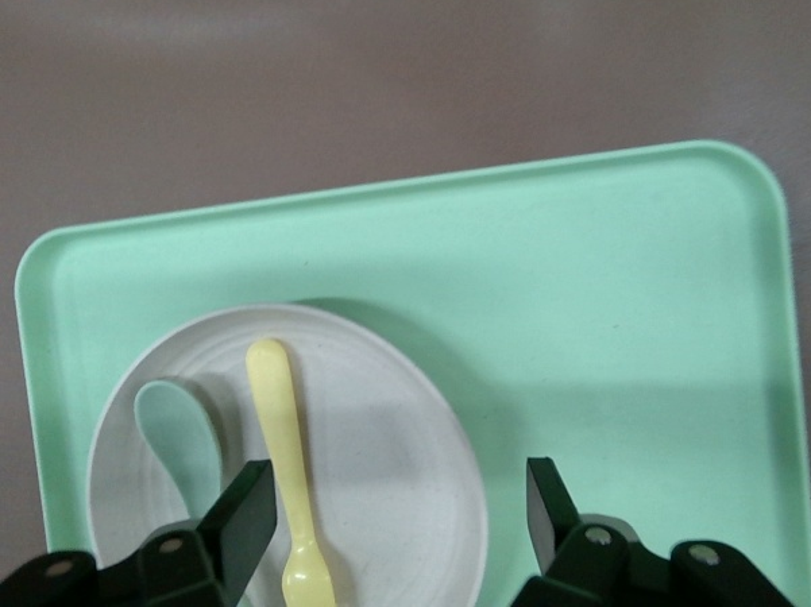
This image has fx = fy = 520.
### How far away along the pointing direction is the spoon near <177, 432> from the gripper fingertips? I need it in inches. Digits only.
3.4

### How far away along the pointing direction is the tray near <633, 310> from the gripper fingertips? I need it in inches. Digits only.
3.0

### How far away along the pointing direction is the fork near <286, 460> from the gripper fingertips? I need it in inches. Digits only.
3.4

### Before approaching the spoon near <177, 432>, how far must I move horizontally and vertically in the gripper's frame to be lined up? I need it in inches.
4.4 left and 0.8 down

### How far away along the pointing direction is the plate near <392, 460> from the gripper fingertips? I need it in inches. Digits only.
3.4

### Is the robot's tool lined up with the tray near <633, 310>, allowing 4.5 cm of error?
No

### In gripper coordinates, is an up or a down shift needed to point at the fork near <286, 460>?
down

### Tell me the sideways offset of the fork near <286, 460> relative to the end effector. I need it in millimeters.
60 left

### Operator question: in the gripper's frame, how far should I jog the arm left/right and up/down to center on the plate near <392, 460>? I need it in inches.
0.4 left and 1.4 down

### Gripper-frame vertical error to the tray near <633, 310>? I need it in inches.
1.6 up

